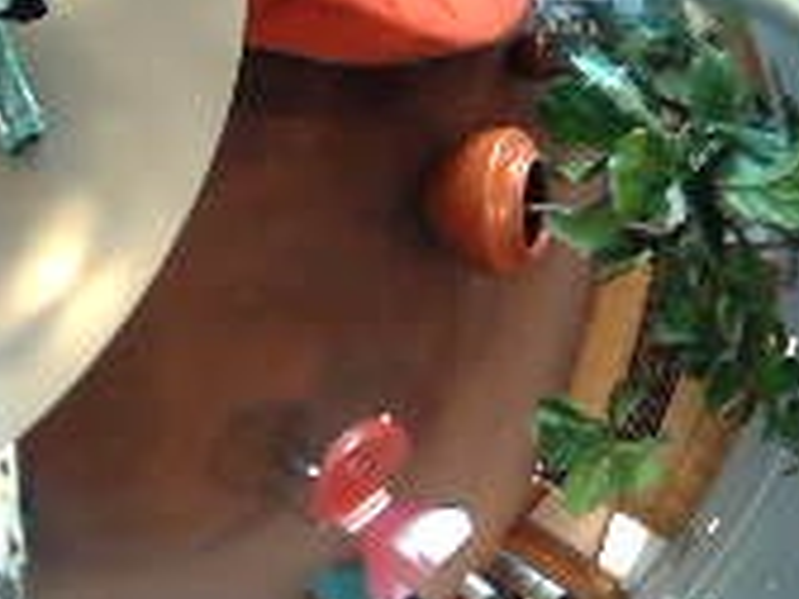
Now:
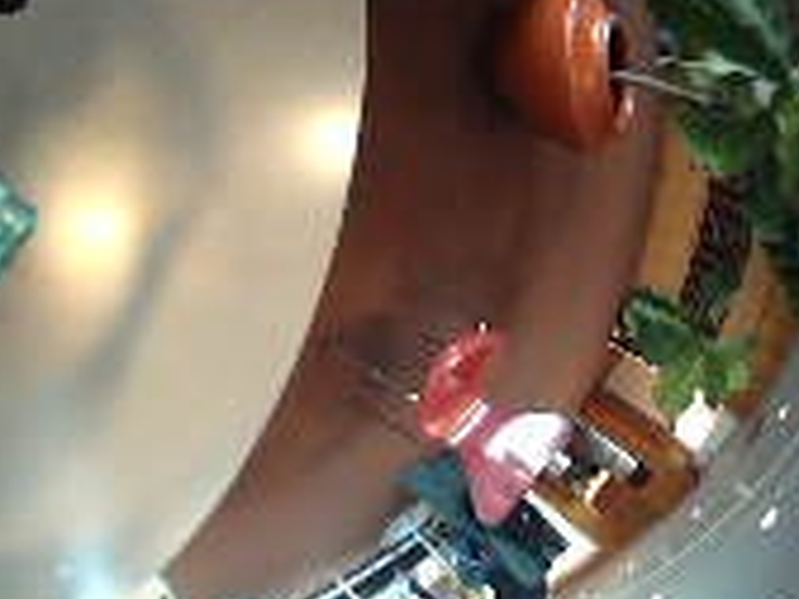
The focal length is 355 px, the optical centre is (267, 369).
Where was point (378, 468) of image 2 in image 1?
[284, 566]
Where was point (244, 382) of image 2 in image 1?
[115, 276]
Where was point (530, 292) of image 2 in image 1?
[449, 410]
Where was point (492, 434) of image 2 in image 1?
[396, 528]
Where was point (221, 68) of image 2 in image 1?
[143, 107]
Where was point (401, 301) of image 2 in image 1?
[318, 394]
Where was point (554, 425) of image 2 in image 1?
[462, 526]
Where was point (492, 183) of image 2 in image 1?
[415, 302]
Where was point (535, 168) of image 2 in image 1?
[458, 296]
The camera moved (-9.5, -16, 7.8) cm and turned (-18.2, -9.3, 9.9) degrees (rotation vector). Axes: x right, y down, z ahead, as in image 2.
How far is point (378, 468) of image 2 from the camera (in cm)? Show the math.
Same point in image 1: (284, 566)
Lens distortion: too large to triangulate
Depth by eye ≈ 204.1 cm
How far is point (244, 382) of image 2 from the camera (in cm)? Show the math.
Same point in image 1: (115, 276)
Lens distortion: too large to triangulate
Depth by eye ≈ 19.8 cm
